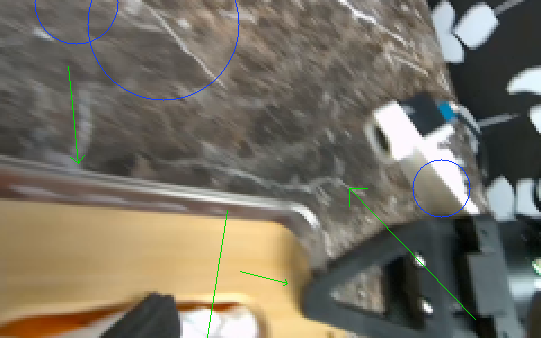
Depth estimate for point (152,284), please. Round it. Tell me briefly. Depth: 18cm.
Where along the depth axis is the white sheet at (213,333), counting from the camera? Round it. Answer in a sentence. The white sheet at (213,333) sits about 18cm away.
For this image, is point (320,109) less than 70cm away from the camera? yep
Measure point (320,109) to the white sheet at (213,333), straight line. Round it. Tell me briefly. Close to 27cm.
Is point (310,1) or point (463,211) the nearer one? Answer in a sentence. Point (463,211) is closest.
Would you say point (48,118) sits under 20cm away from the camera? nope
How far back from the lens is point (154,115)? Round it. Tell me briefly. Around 30cm.
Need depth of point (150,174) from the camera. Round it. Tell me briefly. 29cm from the camera.
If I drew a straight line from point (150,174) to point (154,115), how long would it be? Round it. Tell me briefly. roughly 4cm
